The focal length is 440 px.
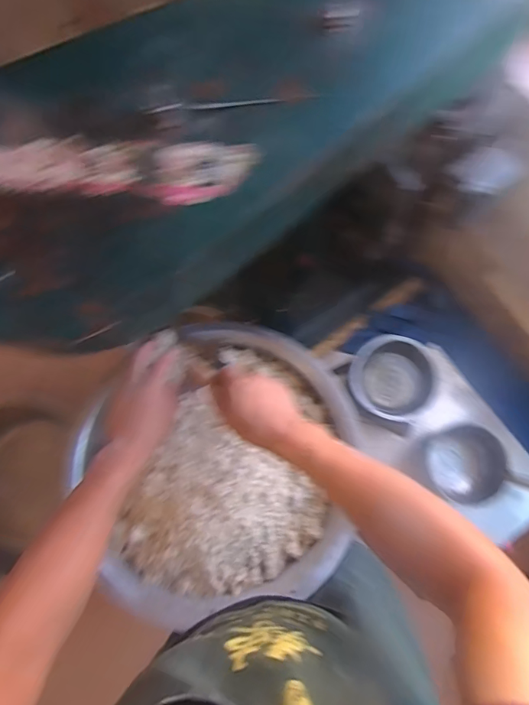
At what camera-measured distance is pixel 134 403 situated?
0.550m

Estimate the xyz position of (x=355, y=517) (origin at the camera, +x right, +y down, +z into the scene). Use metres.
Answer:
(0.089, 0.161, 0.427)

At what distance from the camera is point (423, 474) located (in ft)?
2.980

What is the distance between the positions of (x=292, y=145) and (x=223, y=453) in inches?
17.37

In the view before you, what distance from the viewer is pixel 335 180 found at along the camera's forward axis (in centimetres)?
45.2

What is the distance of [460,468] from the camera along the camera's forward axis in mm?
918

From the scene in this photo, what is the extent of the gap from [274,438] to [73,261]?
26.2cm

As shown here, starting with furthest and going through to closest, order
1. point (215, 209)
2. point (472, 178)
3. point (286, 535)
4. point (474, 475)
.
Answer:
point (474, 475)
point (286, 535)
point (472, 178)
point (215, 209)

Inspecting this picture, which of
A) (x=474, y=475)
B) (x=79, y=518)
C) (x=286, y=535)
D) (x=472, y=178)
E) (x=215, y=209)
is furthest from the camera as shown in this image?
(x=474, y=475)

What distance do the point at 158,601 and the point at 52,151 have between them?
583 millimetres

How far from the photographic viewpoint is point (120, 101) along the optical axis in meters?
0.421

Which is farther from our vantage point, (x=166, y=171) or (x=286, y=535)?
(x=286, y=535)

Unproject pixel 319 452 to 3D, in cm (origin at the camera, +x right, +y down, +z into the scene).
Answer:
(5.6, 10.3, 45.1)

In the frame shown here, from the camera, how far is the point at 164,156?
16.29 inches

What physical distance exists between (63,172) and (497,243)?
2.722 ft

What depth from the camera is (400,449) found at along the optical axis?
956 mm

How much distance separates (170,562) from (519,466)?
731 millimetres

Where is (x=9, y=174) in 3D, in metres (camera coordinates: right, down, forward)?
(-0.242, -0.169, 0.416)

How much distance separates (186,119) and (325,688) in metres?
0.485

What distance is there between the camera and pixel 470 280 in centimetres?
97.9

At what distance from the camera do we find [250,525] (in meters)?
0.656

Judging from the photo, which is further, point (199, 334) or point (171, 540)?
point (199, 334)

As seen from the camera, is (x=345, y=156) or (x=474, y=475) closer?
(x=345, y=156)
